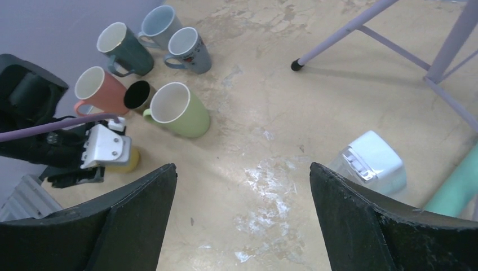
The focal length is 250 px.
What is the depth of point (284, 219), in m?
0.394
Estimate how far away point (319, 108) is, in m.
0.441
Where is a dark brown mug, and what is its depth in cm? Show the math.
Location: (138, 95)
Edges: (132, 109), (146, 82)
Size in pixels = sqrt((146 - 132)^2 + (109 - 82)^2) = 30 px
Actual size ≈ 6.6 cm
Depth = focal length * actual size / size in pixels = 250 * 6.6 / 30 = 55.0 cm
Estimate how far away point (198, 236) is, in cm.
43.2
